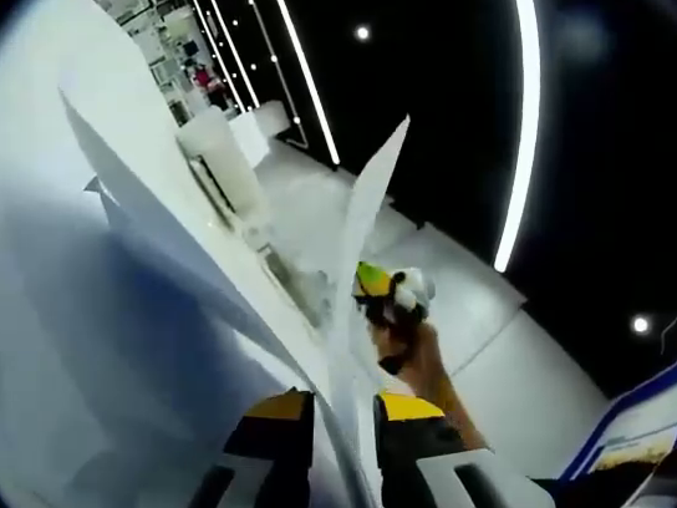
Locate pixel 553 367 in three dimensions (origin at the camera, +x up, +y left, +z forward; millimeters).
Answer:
(-1054, -2091, 1718)

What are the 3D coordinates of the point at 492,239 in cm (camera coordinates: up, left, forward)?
(19.9, -184.3, 277.2)

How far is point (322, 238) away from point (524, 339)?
288.7 cm

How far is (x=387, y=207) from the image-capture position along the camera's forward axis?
3.92 meters

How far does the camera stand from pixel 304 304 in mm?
2624

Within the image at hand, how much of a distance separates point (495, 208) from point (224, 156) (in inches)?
109.50

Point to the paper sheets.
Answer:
(167, 234)

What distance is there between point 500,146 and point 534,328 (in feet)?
6.10

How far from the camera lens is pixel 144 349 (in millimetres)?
100

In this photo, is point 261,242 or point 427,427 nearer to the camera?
point 427,427

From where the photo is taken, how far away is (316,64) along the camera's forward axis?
344.6 cm

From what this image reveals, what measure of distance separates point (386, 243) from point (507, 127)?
82.32 inches

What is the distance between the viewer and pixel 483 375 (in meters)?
1.95

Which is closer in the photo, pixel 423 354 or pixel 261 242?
pixel 423 354

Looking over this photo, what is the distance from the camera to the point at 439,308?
8.512 feet

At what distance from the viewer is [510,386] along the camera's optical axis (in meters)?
1.78

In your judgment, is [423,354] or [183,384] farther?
[423,354]

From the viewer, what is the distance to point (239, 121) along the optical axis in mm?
875
